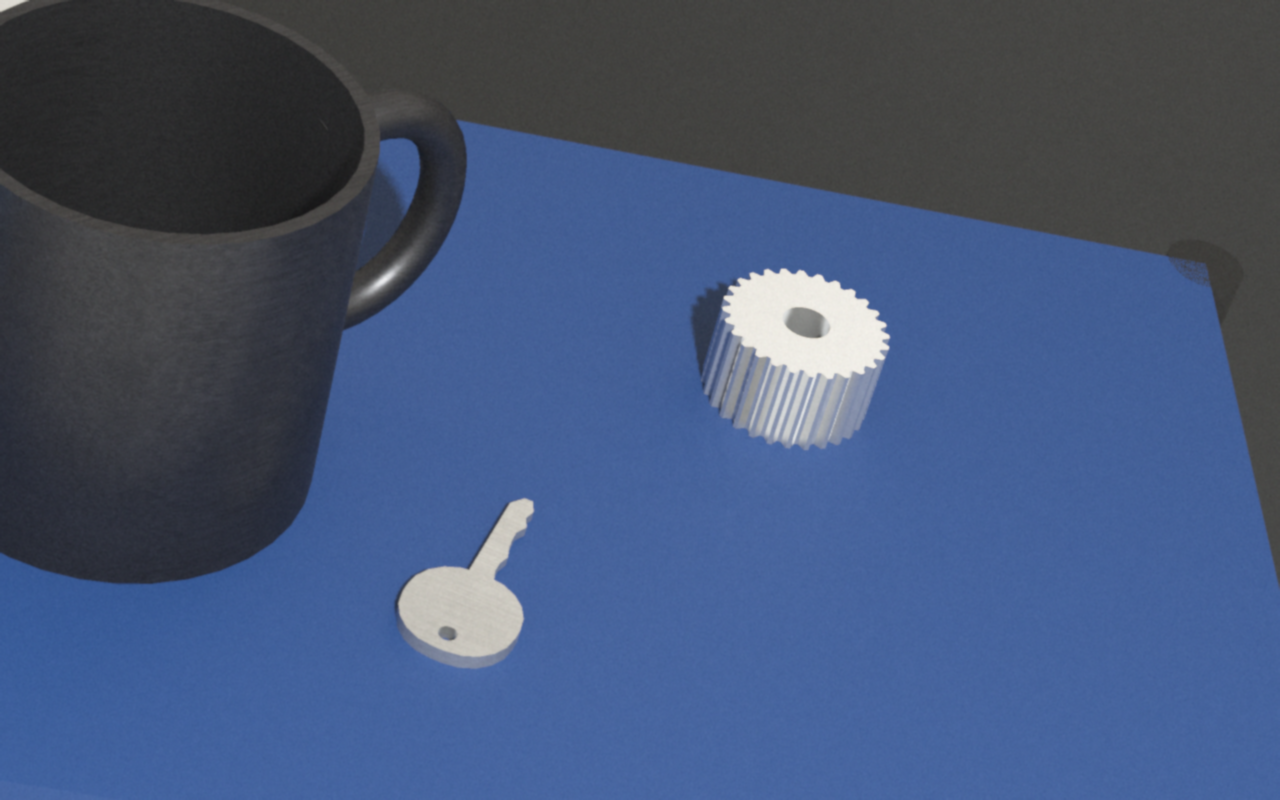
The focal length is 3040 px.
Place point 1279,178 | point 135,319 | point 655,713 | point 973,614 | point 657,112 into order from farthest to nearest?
point 657,112 > point 1279,178 > point 973,614 > point 655,713 > point 135,319

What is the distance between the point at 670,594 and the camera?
0.625 meters

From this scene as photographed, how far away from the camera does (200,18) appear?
0.602 meters

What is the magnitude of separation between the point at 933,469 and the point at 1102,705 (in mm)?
74

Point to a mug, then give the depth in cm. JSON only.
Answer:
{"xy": [180, 332], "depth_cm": 55.3}

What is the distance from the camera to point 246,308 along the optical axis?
0.556 m

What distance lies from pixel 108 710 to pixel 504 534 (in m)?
0.096

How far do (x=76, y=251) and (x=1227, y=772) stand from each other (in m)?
0.256

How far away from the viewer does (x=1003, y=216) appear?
1214mm

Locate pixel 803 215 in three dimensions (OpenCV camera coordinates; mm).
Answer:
(40, -45, 741)

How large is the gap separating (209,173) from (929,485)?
17.2cm

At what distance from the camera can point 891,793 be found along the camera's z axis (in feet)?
1.951

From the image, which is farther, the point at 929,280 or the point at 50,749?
the point at 929,280

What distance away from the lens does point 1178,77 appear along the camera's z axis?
1.120 metres

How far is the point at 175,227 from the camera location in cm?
63.4

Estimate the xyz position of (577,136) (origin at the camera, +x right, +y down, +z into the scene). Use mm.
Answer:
(-30, -125, 1445)

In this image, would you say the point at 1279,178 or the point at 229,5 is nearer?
the point at 229,5

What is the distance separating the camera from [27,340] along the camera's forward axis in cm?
55.8
